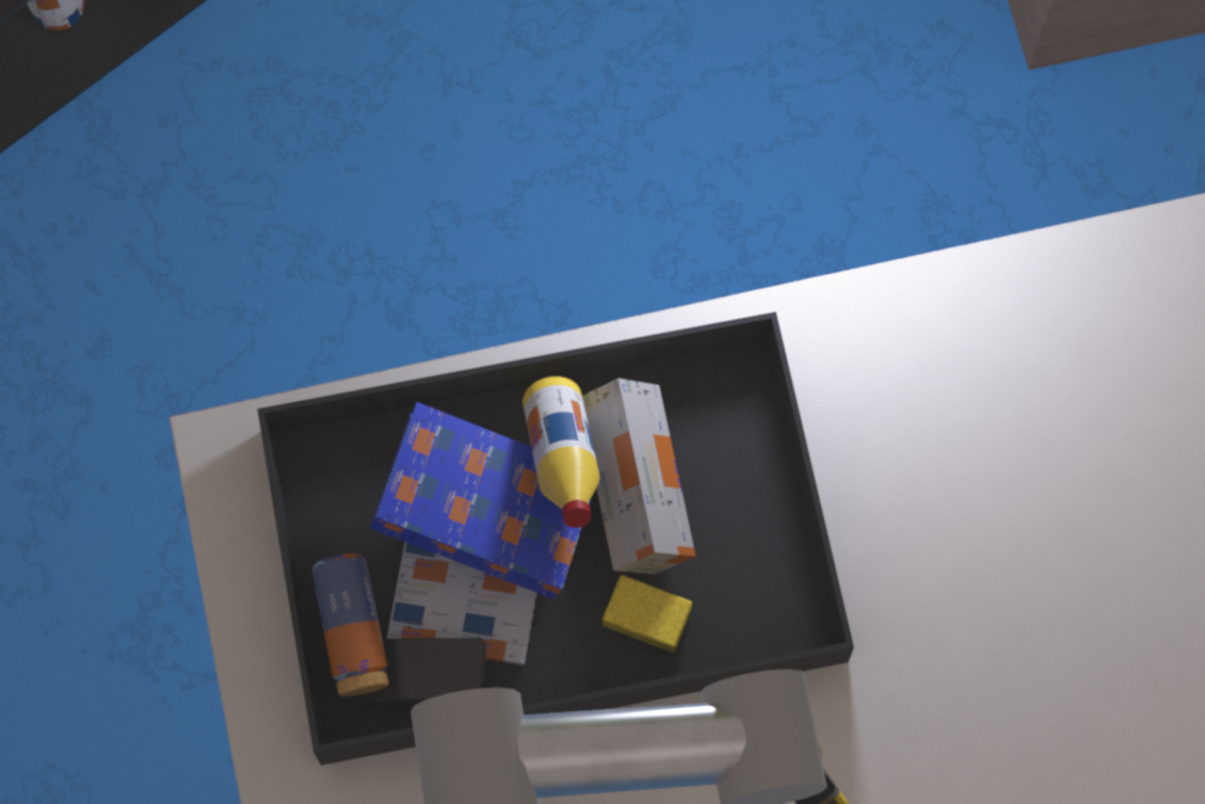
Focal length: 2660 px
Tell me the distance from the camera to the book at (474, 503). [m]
By my estimate, the book at (474, 503) is 2.93 meters from the camera.
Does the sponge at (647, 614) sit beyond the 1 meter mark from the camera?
Yes
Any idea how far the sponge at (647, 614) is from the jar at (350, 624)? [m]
The distance separating the sponge at (647, 614) and the jar at (350, 624) is roughly 0.33 meters.
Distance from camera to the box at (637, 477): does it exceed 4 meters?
No
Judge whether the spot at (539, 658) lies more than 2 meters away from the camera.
Yes
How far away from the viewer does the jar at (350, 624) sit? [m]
Seen from the camera, the jar at (350, 624) lies at a depth of 2.90 meters.
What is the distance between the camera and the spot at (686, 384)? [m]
In camera coordinates, the spot at (686, 384) has a depth of 3.09 meters.
